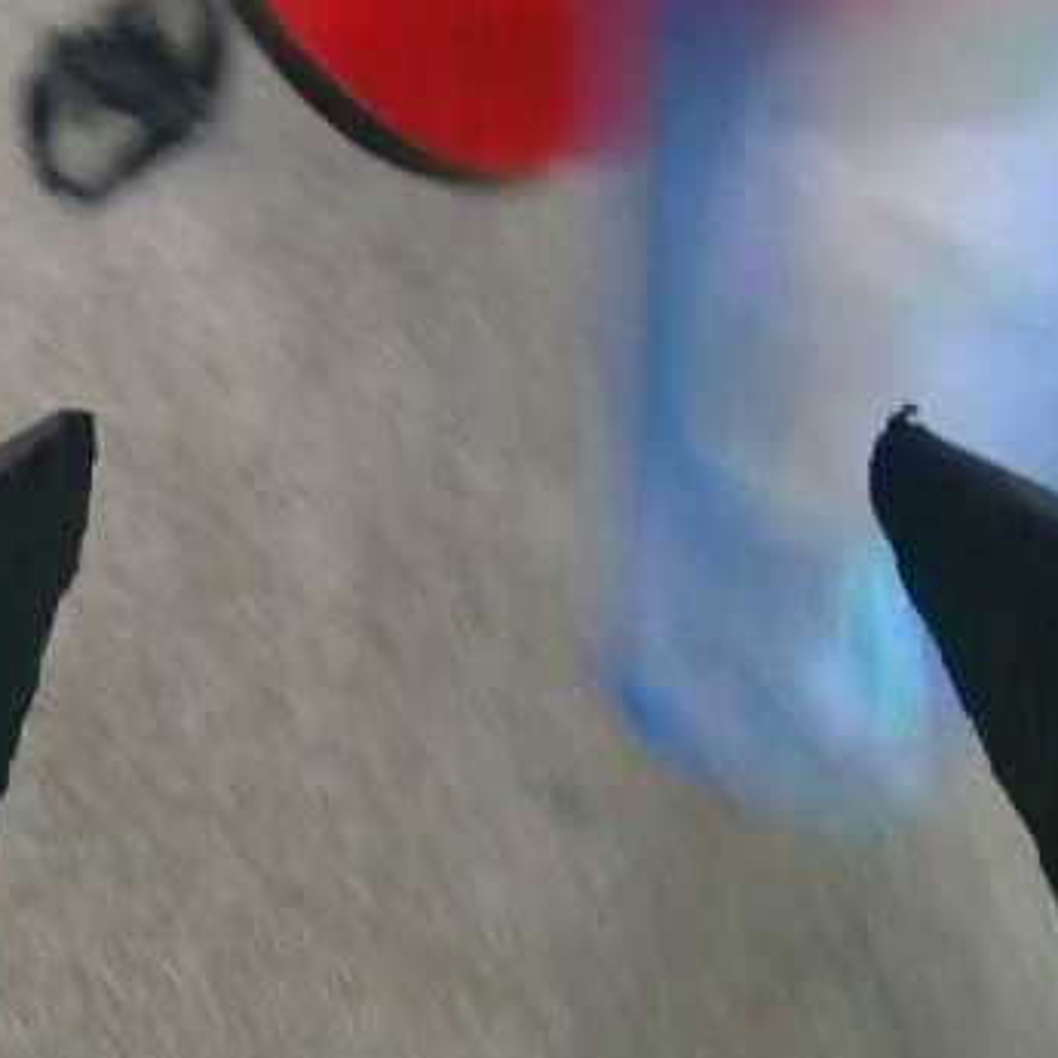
1. Next: overall length of the small black scrap @ (x=118, y=87). [inches]
3.7 inches.
2. Can you tell how far the small black scrap @ (x=118, y=87) is from the camera (inches)?
16.3 inches.
